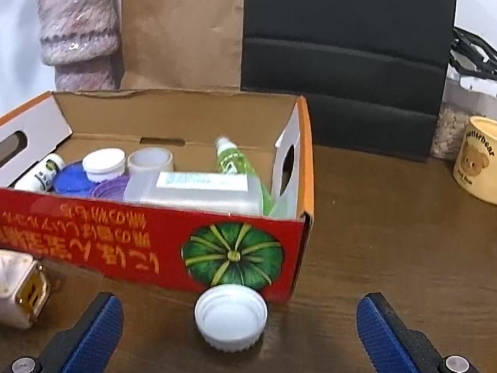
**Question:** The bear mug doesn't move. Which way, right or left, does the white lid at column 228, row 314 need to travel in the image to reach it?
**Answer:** Right.

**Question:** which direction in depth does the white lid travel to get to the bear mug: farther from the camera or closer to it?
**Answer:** Farther.

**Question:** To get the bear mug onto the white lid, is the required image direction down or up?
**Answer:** Down.

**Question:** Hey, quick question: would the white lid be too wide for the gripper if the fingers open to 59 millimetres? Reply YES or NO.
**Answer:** NO.

